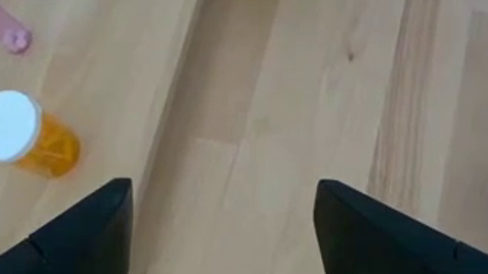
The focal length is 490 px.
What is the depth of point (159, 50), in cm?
36.4
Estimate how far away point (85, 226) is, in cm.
8.2
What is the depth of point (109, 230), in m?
0.084
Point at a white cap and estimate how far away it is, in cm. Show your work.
Position in the image: (8, 121)
Edges: (6, 91), (6, 161)
Size in pixels = 161 - 91 = 70 px
Physical size ≈ 4.4 cm
Depth = focal length * physical size / size in pixels = 490 * 4.4 / 70 = 30.8 cm
